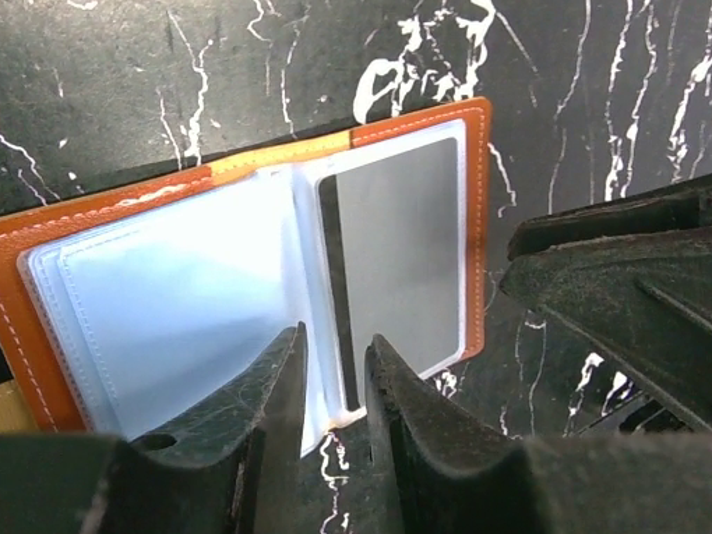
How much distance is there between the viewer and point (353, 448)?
0.213 meters

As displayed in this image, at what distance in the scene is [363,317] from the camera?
18.2 cm

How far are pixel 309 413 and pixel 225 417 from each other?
0.325ft

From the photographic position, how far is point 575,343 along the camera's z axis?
28.8cm

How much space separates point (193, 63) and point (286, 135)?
1.25 inches

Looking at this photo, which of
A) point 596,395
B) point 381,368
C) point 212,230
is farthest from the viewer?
point 596,395

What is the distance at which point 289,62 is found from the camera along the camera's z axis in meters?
0.147

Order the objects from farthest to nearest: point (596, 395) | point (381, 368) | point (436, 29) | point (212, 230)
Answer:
point (596, 395)
point (436, 29)
point (212, 230)
point (381, 368)

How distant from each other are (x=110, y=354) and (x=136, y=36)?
0.249 feet

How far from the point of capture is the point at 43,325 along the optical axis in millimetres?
124

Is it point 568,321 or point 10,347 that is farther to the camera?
point 568,321

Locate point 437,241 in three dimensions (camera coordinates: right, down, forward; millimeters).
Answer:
(29, -9, 194)

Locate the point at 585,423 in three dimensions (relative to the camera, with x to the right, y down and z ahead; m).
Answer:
(0.137, 0.093, 0.327)

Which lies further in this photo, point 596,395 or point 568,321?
point 596,395

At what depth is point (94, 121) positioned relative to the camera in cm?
12.4

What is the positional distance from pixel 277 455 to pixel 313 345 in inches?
3.24

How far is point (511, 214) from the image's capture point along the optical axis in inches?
8.73

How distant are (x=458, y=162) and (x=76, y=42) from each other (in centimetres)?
12.1

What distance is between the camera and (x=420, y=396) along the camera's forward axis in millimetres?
98

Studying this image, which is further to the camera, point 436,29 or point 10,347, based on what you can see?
point 436,29

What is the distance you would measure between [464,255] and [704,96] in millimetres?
175

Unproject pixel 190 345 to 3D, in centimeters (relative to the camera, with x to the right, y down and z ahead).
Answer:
(-4.5, 2.1, 14.6)

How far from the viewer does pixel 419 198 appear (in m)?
0.182
